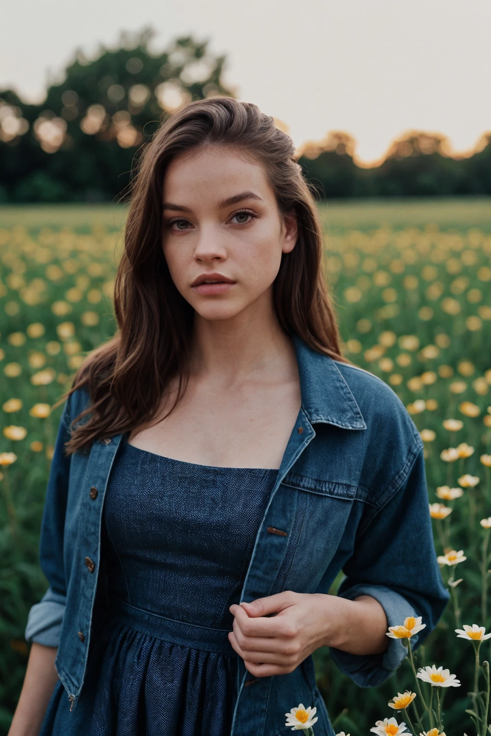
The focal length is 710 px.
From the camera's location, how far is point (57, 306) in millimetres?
5363

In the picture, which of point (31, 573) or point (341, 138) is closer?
point (31, 573)

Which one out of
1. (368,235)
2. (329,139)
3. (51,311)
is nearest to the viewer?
(51,311)

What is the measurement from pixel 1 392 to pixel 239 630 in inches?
107

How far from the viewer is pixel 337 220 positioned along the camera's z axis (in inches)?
587

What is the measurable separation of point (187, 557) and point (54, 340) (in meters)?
3.97

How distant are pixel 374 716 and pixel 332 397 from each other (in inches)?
45.5

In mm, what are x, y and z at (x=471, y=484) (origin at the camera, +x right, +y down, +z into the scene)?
(656, 339, 2055)

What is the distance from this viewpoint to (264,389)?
151 cm

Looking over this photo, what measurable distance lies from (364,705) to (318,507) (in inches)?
38.8

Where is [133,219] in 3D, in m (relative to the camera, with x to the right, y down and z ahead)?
(-0.24, -0.32, 1.51)

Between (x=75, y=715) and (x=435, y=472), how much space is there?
64.9 inches

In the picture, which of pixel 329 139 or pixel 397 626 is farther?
pixel 329 139

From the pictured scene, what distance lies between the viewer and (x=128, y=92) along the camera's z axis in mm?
48938

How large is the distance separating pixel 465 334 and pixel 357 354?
125 cm

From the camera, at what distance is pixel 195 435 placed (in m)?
1.46

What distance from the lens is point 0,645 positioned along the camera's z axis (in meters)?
2.26

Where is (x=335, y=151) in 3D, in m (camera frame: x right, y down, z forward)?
(5.08, -12.27, 39.97)

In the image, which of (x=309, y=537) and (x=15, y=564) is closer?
(x=309, y=537)

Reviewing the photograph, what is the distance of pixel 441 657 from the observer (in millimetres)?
2123

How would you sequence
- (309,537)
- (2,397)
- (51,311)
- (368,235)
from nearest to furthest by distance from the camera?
1. (309,537)
2. (2,397)
3. (51,311)
4. (368,235)

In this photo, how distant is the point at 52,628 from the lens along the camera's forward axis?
1578mm

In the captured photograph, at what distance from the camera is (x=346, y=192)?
4009 cm
